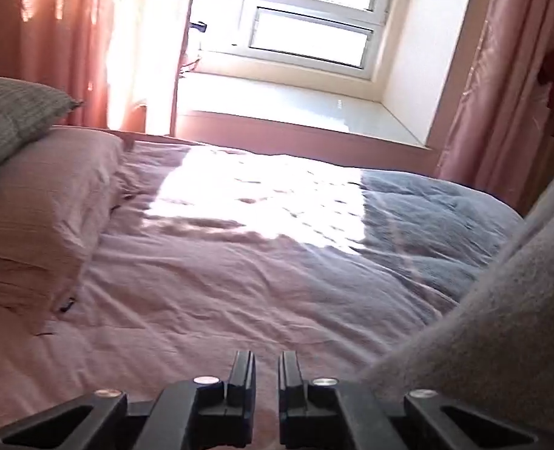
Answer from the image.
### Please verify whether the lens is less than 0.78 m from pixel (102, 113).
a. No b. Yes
a

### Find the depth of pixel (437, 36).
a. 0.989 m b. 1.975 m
b

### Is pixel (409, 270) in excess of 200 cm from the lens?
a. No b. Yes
a

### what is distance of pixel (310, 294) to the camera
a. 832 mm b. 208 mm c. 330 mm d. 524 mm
a

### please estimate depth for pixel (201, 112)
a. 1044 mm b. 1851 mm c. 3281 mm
b

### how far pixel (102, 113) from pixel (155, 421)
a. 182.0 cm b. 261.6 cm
a

